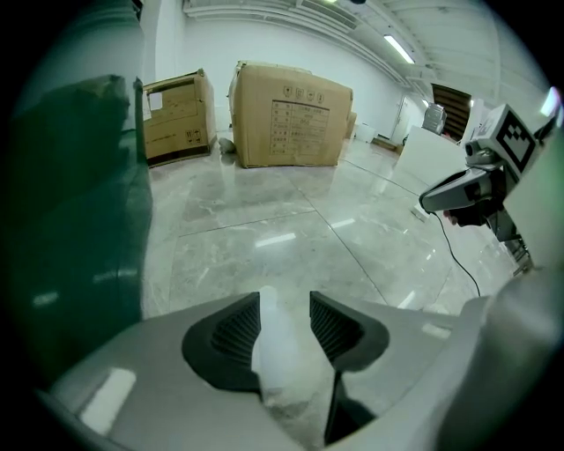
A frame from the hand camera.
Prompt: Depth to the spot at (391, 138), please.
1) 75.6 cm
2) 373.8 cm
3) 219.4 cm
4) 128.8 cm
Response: 2

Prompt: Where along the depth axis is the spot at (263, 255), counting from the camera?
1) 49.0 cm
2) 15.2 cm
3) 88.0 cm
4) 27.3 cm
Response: 4

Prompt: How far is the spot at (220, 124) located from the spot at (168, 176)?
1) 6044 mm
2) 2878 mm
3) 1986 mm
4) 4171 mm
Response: 3

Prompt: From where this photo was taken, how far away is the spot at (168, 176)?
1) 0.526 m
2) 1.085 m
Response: 1

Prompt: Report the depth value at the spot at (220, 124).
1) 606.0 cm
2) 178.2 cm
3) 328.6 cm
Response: 2

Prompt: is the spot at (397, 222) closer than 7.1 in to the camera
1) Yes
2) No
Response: 2

